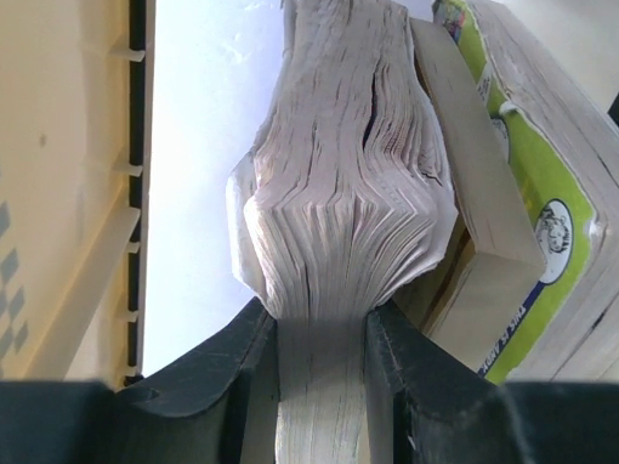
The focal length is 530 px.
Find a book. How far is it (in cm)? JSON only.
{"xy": [338, 192], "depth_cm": 12.0}
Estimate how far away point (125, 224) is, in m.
0.353
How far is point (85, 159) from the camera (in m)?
0.280
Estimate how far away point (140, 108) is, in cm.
32.2
